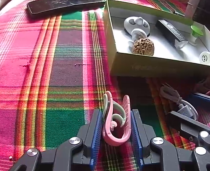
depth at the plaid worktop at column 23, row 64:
149 mm.
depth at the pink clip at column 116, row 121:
115 mm.
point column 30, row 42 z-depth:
172 mm.
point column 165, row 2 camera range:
412 mm.
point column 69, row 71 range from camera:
155 mm.
